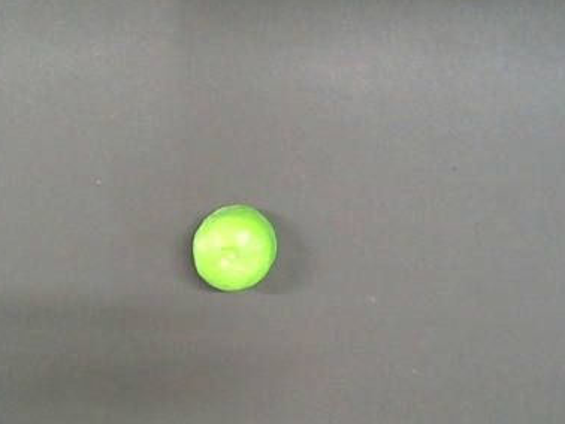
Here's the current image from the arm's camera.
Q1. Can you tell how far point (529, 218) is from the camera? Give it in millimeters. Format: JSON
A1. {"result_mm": 568}

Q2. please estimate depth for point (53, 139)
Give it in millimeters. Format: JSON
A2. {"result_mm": 552}

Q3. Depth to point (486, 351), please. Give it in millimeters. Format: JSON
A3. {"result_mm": 584}

